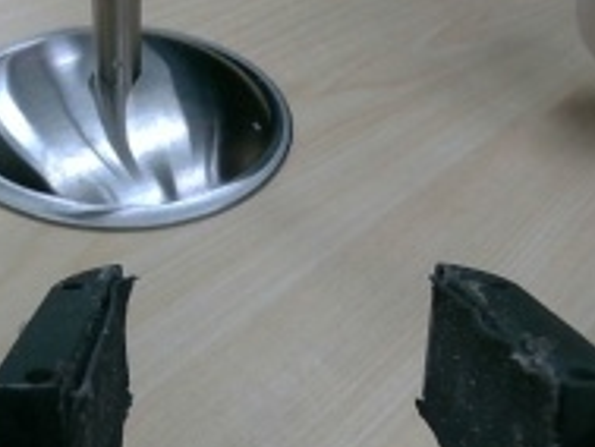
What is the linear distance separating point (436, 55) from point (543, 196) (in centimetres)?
12.1

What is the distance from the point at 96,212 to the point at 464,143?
0.174m

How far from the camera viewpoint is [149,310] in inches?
8.39

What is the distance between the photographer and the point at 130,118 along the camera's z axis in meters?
0.277

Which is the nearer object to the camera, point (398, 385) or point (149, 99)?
point (398, 385)

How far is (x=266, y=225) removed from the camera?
0.838 feet

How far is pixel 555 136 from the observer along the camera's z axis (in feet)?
1.126

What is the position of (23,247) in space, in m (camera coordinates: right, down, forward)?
(-0.093, 0.008, 0.222)

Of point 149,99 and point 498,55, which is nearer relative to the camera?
point 149,99

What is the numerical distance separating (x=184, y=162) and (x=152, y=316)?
78 mm

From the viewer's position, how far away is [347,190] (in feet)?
0.925

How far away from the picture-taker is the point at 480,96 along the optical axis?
1.187 ft

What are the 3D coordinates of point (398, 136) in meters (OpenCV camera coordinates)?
(0.044, -0.039, 0.319)

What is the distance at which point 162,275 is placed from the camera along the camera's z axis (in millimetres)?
226

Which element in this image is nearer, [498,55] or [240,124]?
[240,124]

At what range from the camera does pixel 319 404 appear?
20.0 cm

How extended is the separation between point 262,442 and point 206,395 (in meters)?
0.022

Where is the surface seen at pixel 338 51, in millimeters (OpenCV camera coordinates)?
(20, -91, 374)

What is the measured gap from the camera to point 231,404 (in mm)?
193

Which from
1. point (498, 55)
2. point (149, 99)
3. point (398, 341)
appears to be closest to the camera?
point (398, 341)

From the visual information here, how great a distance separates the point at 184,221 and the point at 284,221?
3.8 centimetres

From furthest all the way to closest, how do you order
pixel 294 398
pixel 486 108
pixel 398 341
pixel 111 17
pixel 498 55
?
pixel 498 55, pixel 486 108, pixel 111 17, pixel 398 341, pixel 294 398

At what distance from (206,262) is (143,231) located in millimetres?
26
